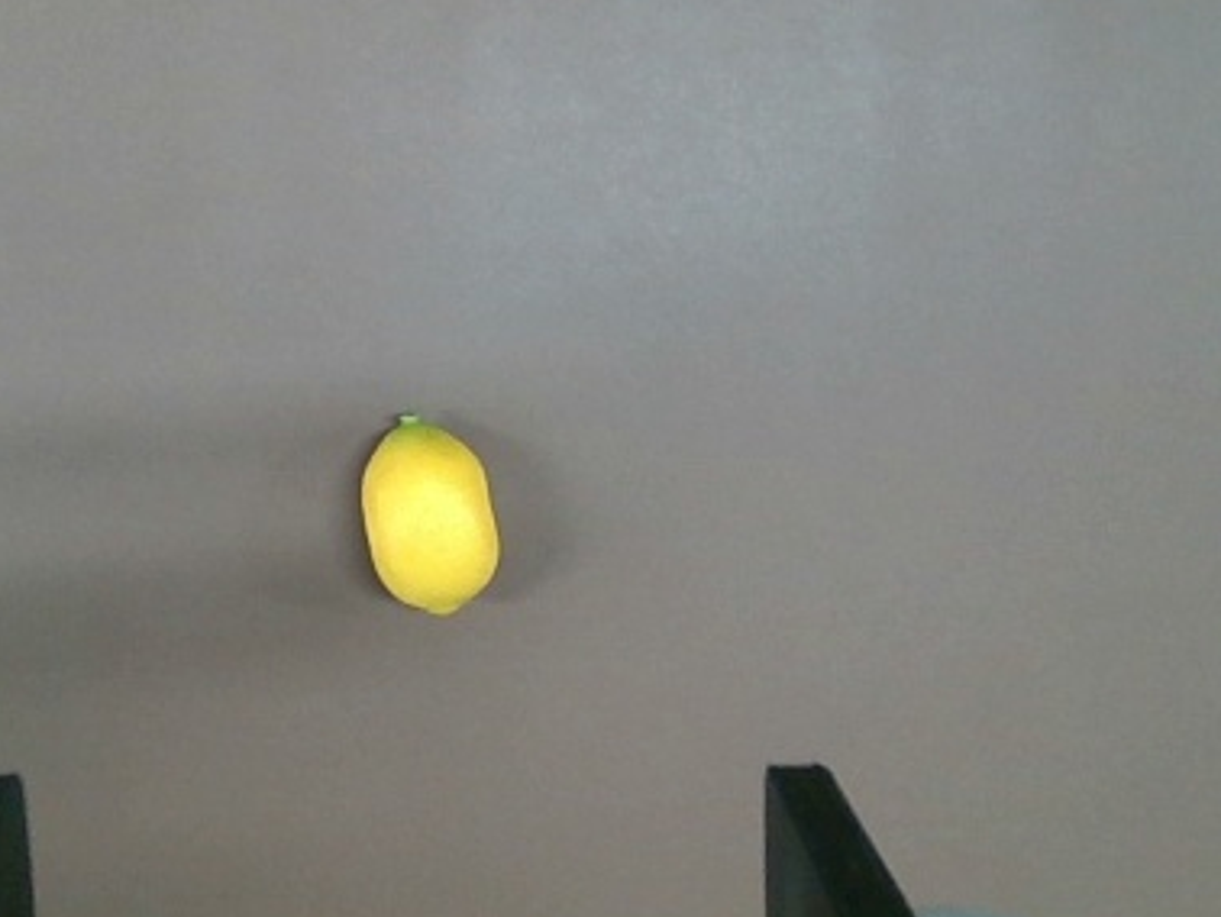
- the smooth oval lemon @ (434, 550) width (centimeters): 5.7
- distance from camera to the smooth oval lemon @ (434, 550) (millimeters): 556
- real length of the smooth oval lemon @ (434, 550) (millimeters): 93
